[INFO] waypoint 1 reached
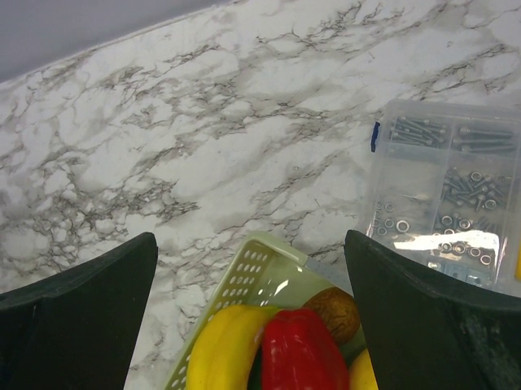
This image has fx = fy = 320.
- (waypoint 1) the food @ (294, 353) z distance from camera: 25.4 cm.
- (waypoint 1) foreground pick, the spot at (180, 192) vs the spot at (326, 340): The spot at (326, 340).
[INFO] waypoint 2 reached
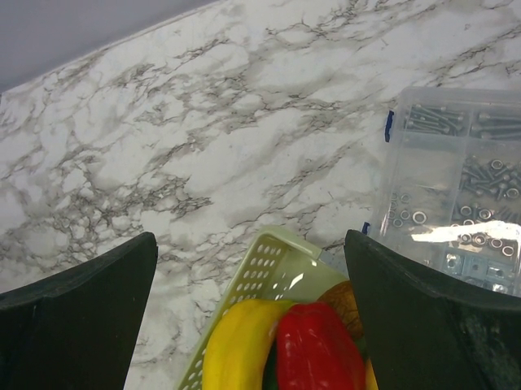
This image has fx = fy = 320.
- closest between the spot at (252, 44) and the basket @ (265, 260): The basket @ (265, 260).
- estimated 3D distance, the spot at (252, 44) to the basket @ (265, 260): 31.5 cm.
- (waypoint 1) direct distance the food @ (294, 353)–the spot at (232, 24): 46.2 cm.
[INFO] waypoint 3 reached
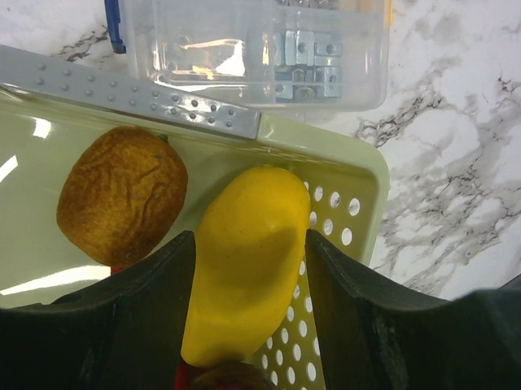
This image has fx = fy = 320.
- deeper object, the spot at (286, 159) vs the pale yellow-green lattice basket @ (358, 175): The spot at (286, 159).
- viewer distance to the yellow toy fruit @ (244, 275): 15.7 cm.
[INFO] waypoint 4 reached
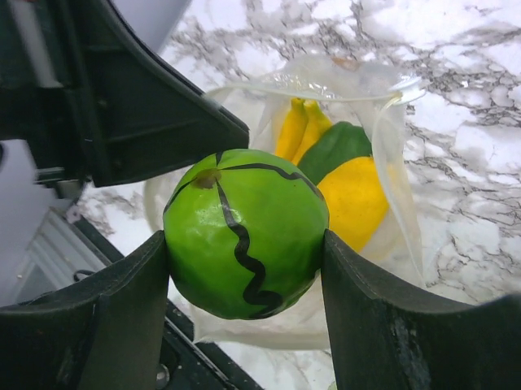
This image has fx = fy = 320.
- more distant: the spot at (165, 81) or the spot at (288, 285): The spot at (165, 81).
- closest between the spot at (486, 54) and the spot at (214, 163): The spot at (214, 163).
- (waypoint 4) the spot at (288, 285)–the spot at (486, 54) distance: 35.8 cm.
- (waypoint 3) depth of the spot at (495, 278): 31.4 cm.
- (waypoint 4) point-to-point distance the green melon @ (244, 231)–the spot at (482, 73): 35.0 cm.
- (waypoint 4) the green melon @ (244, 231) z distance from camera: 11.4 cm.
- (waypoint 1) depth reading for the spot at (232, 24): 48.9 cm.
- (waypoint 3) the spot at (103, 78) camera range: 9.7 cm.
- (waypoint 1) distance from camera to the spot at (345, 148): 38.4 cm.
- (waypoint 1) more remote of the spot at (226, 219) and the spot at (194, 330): The spot at (226, 219).
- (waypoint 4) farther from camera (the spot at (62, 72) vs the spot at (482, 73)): The spot at (482, 73).
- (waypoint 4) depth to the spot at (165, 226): 13.0 cm.
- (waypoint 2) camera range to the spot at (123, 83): 55.7 cm.
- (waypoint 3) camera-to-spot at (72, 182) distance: 13.8 cm.
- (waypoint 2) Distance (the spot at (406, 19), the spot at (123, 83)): 45.3 cm.
